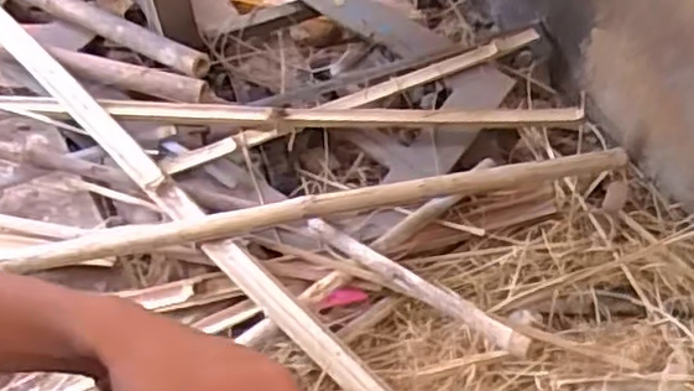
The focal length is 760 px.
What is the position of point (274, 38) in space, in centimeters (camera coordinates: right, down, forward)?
(-10.2, -22.8, 114.7)

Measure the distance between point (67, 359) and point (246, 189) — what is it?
589 millimetres

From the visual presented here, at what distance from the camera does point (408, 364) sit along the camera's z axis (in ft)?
2.930

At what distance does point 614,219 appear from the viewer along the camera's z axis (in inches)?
38.07

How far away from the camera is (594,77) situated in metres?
1.063

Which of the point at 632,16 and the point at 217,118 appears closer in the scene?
the point at 632,16

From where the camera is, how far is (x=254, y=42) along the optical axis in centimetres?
116.7

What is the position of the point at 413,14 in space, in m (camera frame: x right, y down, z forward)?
(0.112, -0.298, 1.254)

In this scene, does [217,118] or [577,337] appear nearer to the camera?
[577,337]

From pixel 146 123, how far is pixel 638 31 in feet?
2.143

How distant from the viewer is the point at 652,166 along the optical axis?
103.3 centimetres

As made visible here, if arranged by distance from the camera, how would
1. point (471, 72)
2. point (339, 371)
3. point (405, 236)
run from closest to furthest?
point (339, 371) → point (405, 236) → point (471, 72)

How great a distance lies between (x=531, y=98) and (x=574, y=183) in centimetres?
18.2

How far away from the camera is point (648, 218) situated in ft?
3.211

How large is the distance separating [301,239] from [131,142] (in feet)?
0.816

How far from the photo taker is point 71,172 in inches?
40.23

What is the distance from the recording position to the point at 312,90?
1.079m

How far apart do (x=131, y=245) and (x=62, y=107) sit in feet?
0.796

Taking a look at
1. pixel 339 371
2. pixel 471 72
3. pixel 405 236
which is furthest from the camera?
pixel 471 72

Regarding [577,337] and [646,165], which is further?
[646,165]

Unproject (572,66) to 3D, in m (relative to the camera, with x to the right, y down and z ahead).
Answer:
(0.332, -0.191, 1.088)

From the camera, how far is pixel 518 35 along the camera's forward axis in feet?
3.581

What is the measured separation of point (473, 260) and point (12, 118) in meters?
0.649
